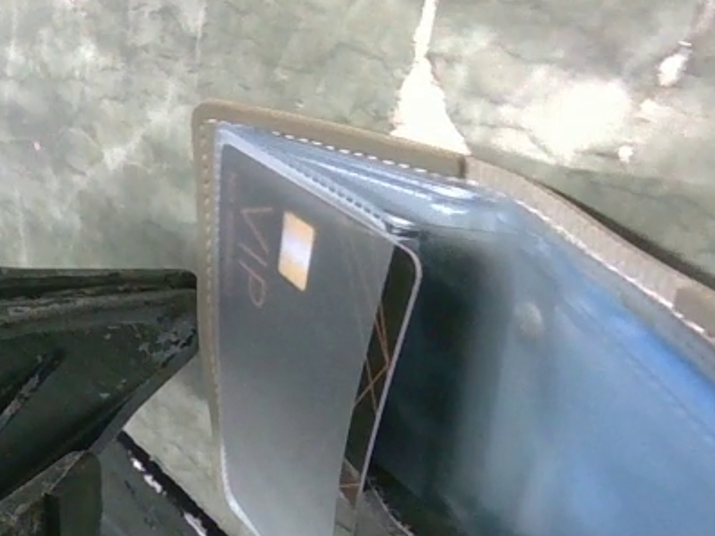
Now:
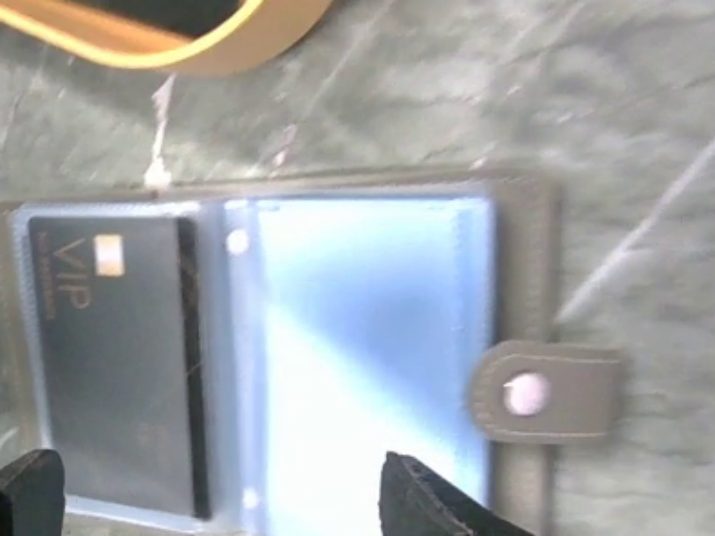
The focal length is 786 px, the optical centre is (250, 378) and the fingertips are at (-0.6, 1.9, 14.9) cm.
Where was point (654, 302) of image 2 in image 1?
out of view
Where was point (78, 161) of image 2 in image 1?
[299, 61]
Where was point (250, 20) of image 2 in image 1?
out of view
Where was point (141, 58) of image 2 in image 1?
out of view
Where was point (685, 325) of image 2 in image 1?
out of view
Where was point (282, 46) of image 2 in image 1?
out of view
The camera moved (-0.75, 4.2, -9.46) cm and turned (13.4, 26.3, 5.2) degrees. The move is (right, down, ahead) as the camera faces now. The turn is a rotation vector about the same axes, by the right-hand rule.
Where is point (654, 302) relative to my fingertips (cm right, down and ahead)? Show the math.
In image 1: out of view, so can't triangulate
Depth: about 17.6 cm
Right of the camera = (x - centre x) * depth / focal length = (654 - 250) * 17.6 / 786 = 9.0 cm
Down from the camera = (y - centre y) * depth / focal length = (302 - 378) * 17.6 / 786 = -1.7 cm
Offset = (right, down, depth) - fingertips = (9.0, -1.7, 17.6) - (-0.6, 1.9, 14.9) = (9.6, -3.6, 2.7) cm
Between the fingers? no
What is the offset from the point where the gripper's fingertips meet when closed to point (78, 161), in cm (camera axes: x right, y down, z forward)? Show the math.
In image 1: (299, 61)
Lens distortion: small
Without the rotation = (299, 61) rotated by (-13.4, -26.3, -5.2) degrees = (-94, 258)
Disparity in x = -94 - 78 = -172 px
Pixels from centre = -94 - 250 = -344 px
Depth = (focal length * move right - pixels from centre * move ahead) / disparity = (786 * (-0.75) - (-344) * (-9.46)) / (-172) = (-589.5 - 3254.24) / (-172) = -3843.74 / (-172) = 22.3 cm
Right of the camera = (x - centre x) * depth / focal length = (78 - 250) * 22.3 / 786 = -4.9 cm
Down from the camera = (y - centre y) * depth / focal length = (161 - 378) * 22.3 / 786 = -6.2 cm
Offset = (right, down, depth) - fingertips = (-4.9, -6.2, 22.3) - (-0.6, 1.9, 14.9) = (-4.3, -8.1, 7.4) cm
Between the fingers? no
